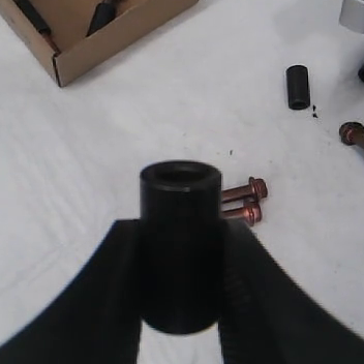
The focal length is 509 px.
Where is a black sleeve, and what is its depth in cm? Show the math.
Pixel: (181, 240)
Edges: (180, 160), (180, 334)
Size in pixels = 334 - 160 = 174 px
Real size ≈ 3.7 cm
Distance from the camera = focal length * real size / size in pixels = 509 * 3.7 / 174 = 10.8 cm
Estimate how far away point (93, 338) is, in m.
0.071
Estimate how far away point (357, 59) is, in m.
0.434
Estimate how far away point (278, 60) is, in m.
0.426
